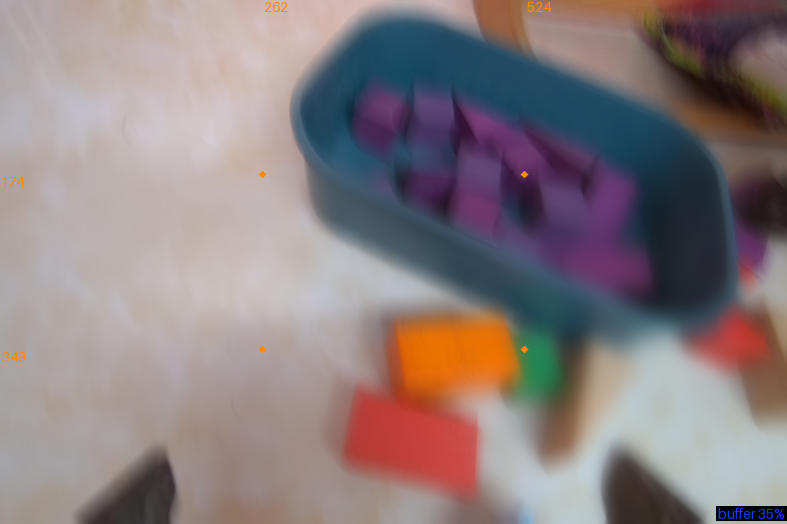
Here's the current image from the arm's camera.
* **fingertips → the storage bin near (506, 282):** 140 millimetres
